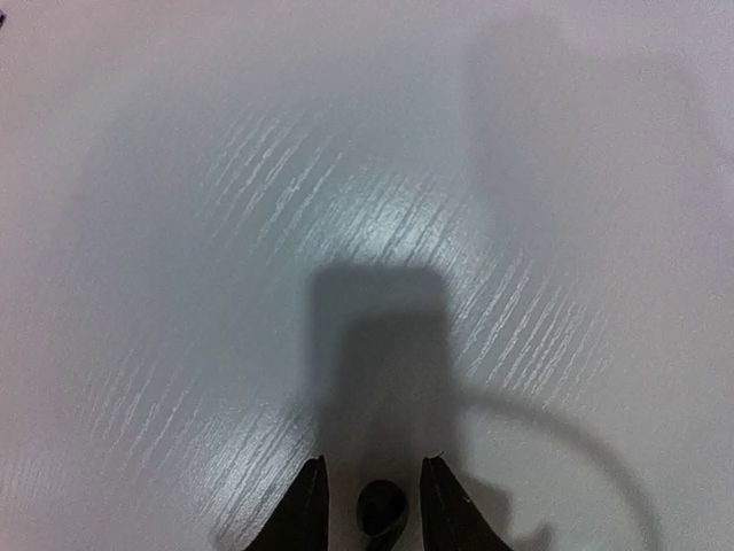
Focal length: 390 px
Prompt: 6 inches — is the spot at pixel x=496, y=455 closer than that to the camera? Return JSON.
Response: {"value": true}

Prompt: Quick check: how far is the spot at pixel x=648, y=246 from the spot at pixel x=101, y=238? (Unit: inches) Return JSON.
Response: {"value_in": 6.6}

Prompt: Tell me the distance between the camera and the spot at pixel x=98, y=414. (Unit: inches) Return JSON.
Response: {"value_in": 4.0}

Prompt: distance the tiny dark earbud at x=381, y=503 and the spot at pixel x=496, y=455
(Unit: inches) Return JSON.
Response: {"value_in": 1.3}

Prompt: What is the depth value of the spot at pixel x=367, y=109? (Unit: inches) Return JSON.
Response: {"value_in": 4.0}

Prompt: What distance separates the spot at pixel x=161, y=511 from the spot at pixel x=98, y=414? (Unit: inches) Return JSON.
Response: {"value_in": 1.5}

